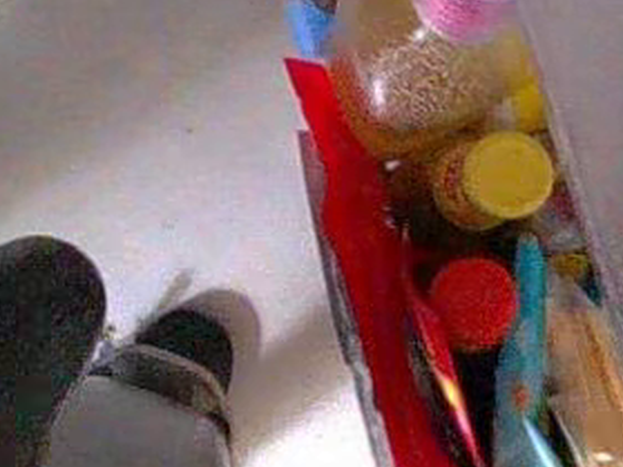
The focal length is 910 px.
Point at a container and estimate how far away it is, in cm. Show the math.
Position in the image: (492, 179)
Endpoints: (480, 139), (505, 220)
Apparent size = sqrt((505 - 480)**2 + (220 - 139)**2) = 85 px
Physical size ~ 3.2 cm
Depth = focal length * physical size / apparent size = 910 * 3.2 / 85 = 34.3 cm
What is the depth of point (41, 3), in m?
0.608
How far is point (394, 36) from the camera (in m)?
0.334
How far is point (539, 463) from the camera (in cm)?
33.3
